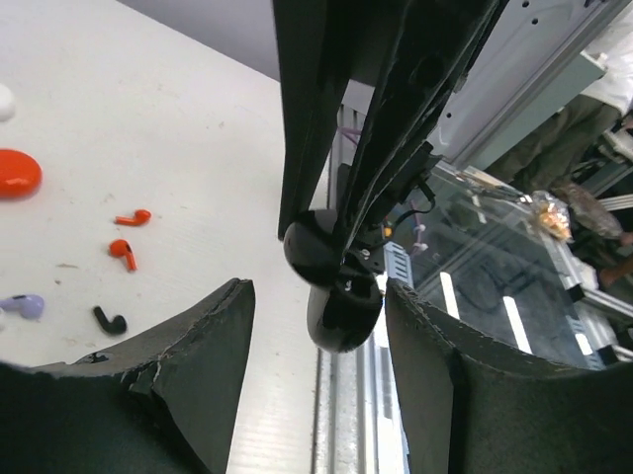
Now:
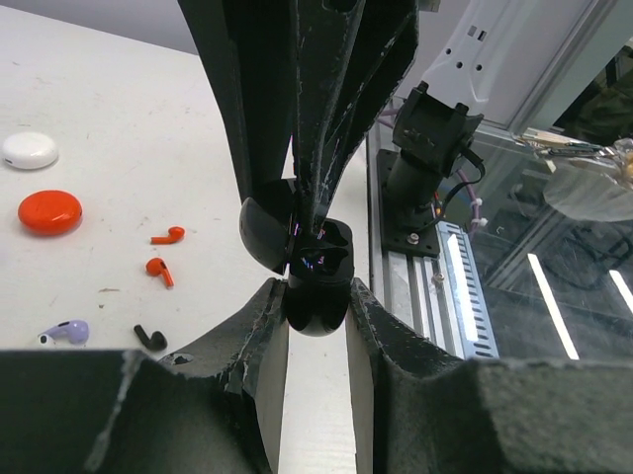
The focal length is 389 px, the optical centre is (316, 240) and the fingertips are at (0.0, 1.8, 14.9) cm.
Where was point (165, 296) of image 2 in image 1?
[127, 280]
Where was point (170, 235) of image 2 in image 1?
[136, 217]
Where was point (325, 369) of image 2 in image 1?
[276, 368]
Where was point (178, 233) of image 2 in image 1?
[145, 216]
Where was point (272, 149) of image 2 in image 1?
[312, 181]
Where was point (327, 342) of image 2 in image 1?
[283, 342]
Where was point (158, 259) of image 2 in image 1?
[123, 240]
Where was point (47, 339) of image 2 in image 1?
[1, 311]
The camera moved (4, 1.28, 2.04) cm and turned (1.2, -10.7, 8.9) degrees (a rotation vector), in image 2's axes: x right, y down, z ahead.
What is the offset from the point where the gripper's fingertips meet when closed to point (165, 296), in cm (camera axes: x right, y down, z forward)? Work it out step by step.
In image 1: (127, 280)
Lens distortion: small
Corrected for the turn = (127, 280) rotated by (-1.2, 10.7, -8.9) degrees = (218, 307)
Parallax in x = 218 − 165 = 53 px
Pixels from centre = 218 − 316 = -98 px
Depth = (focal length × move right − pixels from centre × move ahead) / parallax = (389 × 4 − (-98) × 2.04) / 53 = (1556 − (-199.92)) / 53 = 1755.92 / 53 = 33.1 cm
Right of the camera = (x − centre x) × depth / focal length = (165 − 316) × 33.1 / 389 = -12.8 cm
Down from the camera = (y − centre y) × depth / focal length = (296 − 240) × 33.1 / 389 = 4.8 cm
Offset = (right, down, depth) − fingertips = (-12.8, 4.8, 33.1) − (0.0, 1.8, 14.9) = (-12.8, 3.0, 18.2) cm
Is that point where the fingertips would close? no
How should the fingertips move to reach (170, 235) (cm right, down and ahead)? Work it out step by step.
In image 1: (136, 217)
Lens distortion: small
Corrected for the turn = (136, 217) rotated by (-1.2, 10.7, -8.9) degrees = (217, 247)
Parallax in x = 217 − 170 = 47 px
Pixels from centre = 217 − 316 = -99 px
Depth = (focal length × move right − pixels from centre × move ahead) / parallax = (389 × 4 − (-99) × 2.04) / 47 = (1556 − (-201.96)) / 47 = 1757.96 / 47 = 37.4 cm
Right of the camera = (x − centre x) × depth / focal length = (170 − 316) × 37.4 / 389 = -14.0 cm
Down from the camera = (y − centre y) × depth / focal length = (235 − 240) × 37.4 / 389 = -0.5 cm
Offset = (right, down, depth) − fingertips = (-14.0, -0.5, 37.4) − (0.0, 1.8, 14.9) = (-14.0, -2.3, 22.5) cm
Is that point where the fingertips would close? no
